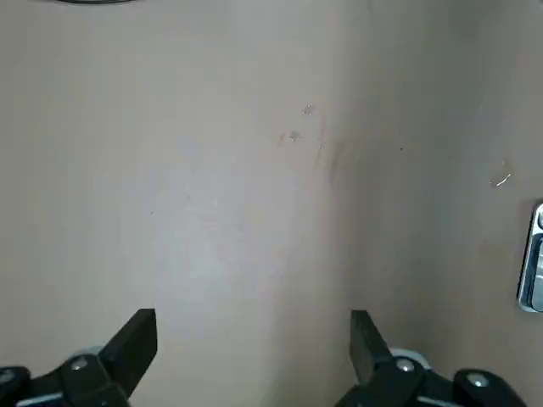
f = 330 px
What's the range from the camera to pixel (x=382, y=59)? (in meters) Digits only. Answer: 0.561
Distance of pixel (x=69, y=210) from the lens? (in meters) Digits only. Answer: 0.617
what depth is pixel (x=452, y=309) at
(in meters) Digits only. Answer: 0.622
